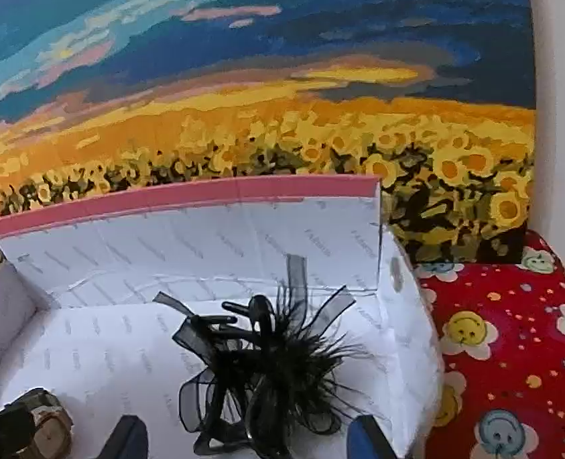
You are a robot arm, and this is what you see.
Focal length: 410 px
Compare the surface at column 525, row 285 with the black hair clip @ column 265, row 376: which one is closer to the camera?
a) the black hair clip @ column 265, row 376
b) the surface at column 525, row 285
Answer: a
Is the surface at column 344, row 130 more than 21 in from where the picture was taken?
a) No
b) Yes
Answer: a
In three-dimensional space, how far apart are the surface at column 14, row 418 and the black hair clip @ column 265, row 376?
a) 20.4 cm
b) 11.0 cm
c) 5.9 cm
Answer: b
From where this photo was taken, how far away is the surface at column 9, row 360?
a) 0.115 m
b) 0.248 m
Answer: b
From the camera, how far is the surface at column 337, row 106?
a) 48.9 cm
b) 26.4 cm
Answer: b
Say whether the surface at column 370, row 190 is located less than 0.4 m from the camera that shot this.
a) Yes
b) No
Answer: a
